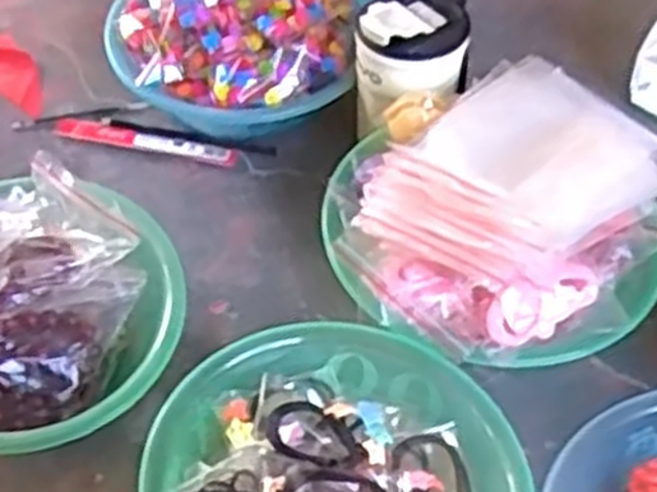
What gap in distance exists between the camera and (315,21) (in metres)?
0.868

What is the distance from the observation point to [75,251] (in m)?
0.756

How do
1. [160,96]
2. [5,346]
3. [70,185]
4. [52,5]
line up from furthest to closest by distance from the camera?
[52,5]
[160,96]
[70,185]
[5,346]

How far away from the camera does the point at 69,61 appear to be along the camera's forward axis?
37.34 inches

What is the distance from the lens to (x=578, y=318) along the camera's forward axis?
721 millimetres

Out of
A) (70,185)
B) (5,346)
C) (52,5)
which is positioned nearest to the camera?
(5,346)

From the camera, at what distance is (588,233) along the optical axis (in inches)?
27.37

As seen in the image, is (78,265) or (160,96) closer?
(78,265)

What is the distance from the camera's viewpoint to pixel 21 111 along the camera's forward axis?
93.0 centimetres

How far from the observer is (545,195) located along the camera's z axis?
0.712 m

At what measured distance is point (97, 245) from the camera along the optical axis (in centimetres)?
73.7

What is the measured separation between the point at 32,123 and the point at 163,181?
154 millimetres

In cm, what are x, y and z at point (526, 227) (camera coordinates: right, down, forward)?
(11.8, -1.1, 64.6)

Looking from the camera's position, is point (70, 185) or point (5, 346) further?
point (70, 185)

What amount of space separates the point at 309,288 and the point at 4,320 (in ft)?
0.805

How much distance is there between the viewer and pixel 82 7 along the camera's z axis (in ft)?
3.413

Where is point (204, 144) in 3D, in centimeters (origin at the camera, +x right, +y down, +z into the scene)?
(-11.6, -9.3, 90.6)

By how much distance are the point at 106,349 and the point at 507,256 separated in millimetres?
295

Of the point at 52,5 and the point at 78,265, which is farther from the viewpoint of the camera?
the point at 52,5

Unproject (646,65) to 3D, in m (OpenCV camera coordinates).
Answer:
(0.269, -0.156, 0.934)

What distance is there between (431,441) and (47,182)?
0.351 metres

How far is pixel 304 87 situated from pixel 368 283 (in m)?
0.219

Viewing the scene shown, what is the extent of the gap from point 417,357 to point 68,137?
16.08 inches
